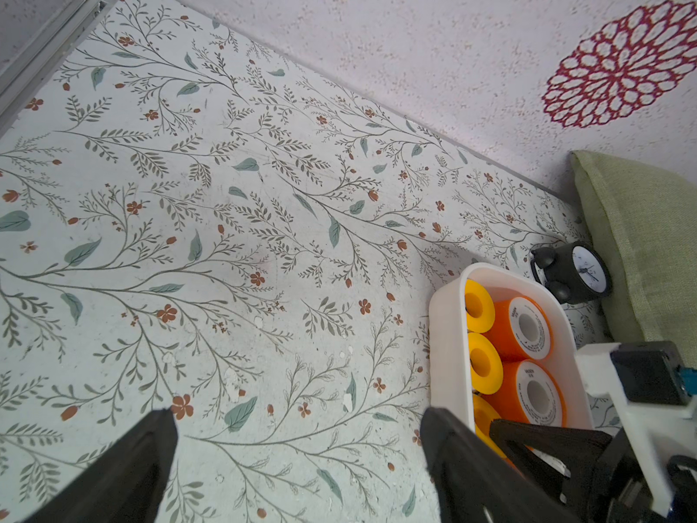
- From where the camera is, is point column 383, row 432 the more distant one compared to point column 646, row 321?
= No
- depth from camera for point column 439, row 415
[cm] Number only.
= 9.5
- Which one is deeper in the image, point column 597, row 24 or point column 477, row 292?
= point column 597, row 24
